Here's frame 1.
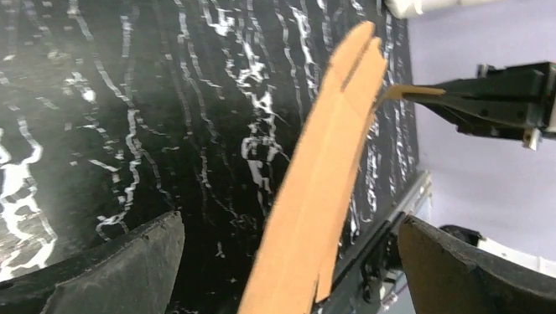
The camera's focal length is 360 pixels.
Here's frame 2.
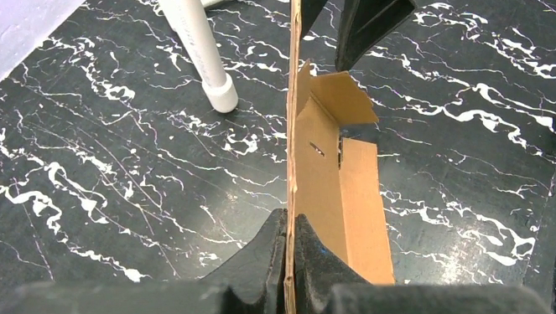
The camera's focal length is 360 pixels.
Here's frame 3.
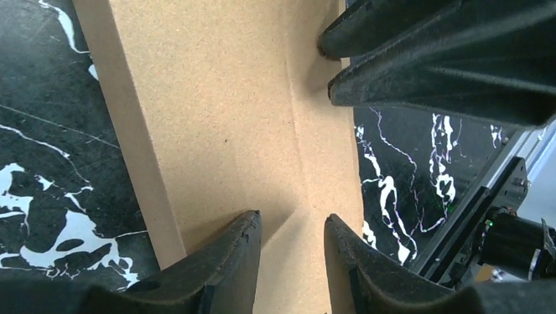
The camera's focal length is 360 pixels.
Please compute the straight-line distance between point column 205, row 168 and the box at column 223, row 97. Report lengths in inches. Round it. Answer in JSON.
{"value_in": 1}
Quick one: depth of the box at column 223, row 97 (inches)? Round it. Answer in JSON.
{"value_in": 5}
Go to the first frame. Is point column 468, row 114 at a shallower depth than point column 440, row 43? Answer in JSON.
{"value": true}
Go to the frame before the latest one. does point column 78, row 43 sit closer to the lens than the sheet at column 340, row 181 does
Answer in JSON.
{"value": false}
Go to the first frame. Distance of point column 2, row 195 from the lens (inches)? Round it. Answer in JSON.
{"value_in": 8}
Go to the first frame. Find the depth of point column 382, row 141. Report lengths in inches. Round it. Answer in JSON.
{"value_in": 24}
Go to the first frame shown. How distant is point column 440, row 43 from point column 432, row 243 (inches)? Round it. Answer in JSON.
{"value_in": 29}
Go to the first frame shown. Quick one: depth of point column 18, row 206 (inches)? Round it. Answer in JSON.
{"value_in": 8}
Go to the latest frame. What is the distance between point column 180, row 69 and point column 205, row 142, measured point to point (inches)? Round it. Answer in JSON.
{"value_in": 1}
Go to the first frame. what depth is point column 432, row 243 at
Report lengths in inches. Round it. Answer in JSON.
{"value_in": 4}
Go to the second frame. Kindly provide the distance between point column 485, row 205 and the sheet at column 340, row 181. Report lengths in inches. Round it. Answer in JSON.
{"value_in": 6}
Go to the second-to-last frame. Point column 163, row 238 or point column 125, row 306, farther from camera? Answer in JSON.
{"value": "point column 163, row 238"}
